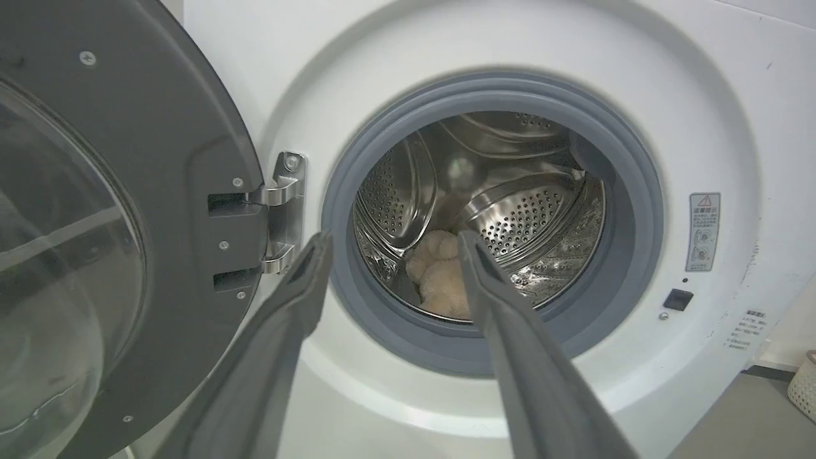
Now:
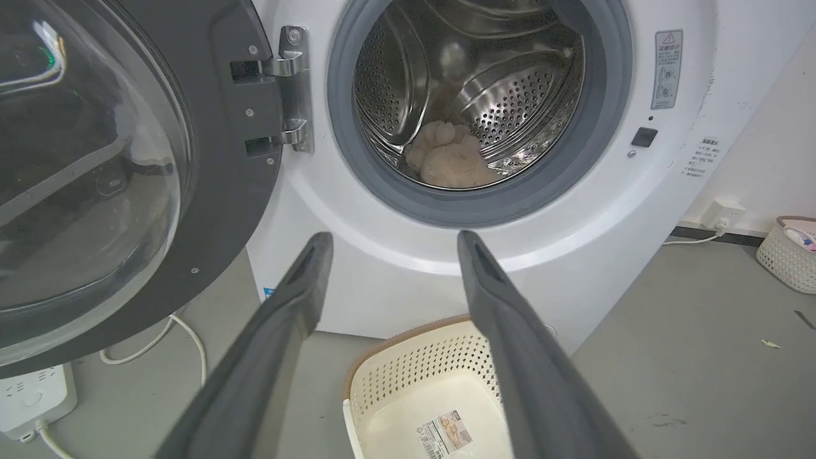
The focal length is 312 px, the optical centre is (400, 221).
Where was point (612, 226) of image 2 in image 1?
[642, 396]
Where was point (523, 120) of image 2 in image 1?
[531, 235]
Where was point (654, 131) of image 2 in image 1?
[689, 294]
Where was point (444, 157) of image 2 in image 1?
[447, 274]
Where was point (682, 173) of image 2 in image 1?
[724, 344]
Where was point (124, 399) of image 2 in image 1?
out of view
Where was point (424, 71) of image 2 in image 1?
[432, 180]
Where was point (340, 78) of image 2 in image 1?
[337, 208]
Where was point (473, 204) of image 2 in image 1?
[477, 348]
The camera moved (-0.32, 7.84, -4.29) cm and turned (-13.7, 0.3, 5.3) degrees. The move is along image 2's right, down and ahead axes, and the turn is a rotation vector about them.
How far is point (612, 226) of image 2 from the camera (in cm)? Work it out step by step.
Same point in image 1: (642, 396)
Lens distortion: too large to triangulate
Estimated depth ≈ 40.9 cm
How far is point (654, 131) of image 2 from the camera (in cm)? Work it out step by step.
Same point in image 1: (689, 294)
Lens distortion: too large to triangulate
Estimated depth ≈ 34.9 cm
